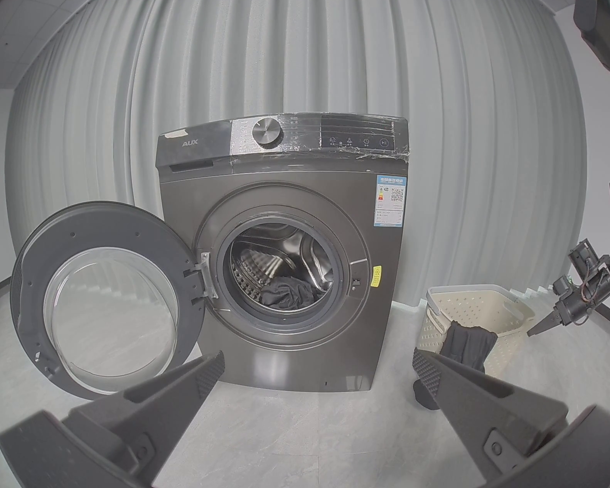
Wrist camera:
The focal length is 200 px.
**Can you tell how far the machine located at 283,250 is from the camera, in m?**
Around 0.763 m

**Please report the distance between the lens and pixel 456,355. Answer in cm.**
Around 41.0 cm

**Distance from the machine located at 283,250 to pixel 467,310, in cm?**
Around 79.7 cm

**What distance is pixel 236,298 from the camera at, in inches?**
Around 21.2 in

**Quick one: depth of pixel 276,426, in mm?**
Around 493 mm

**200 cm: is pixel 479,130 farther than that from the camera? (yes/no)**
No

